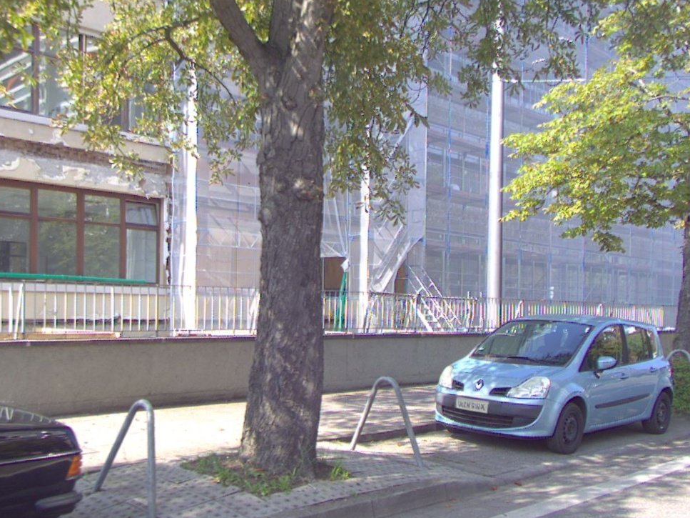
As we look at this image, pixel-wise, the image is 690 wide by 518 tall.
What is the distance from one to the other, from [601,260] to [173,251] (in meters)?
24.1

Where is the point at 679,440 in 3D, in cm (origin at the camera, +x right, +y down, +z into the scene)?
(432, 231, 994)

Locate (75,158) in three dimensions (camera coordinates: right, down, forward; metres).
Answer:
(-7.30, -2.66, 18.58)

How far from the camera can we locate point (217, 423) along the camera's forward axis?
28.5ft

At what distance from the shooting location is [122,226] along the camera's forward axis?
19.6 metres

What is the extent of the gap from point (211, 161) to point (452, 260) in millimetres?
18792

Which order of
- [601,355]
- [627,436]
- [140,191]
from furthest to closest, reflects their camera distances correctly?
[140,191]
[627,436]
[601,355]

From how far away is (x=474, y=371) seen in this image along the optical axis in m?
9.22

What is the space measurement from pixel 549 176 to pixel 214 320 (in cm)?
747

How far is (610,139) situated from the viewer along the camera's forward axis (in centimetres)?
1326

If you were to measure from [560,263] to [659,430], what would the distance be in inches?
954

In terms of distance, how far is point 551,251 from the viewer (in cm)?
3341

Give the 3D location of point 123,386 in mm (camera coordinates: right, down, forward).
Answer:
(-3048, 1672, 9338)

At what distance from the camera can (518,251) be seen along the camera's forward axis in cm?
3152

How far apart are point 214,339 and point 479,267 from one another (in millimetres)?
20082

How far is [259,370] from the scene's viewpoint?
20.0ft

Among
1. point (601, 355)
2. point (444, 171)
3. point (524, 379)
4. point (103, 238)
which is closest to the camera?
point (524, 379)

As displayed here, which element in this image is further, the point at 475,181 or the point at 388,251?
the point at 475,181

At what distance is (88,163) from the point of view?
1880cm

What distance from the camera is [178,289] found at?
64.9 feet

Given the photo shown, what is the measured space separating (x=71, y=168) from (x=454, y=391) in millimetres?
13333

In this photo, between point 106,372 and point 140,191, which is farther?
point 140,191
